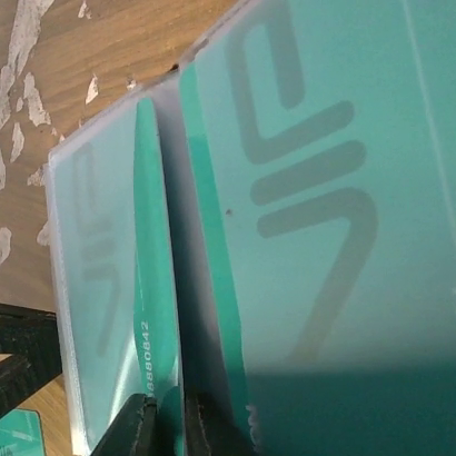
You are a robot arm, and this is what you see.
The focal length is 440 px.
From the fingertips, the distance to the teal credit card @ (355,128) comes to 69 mm.
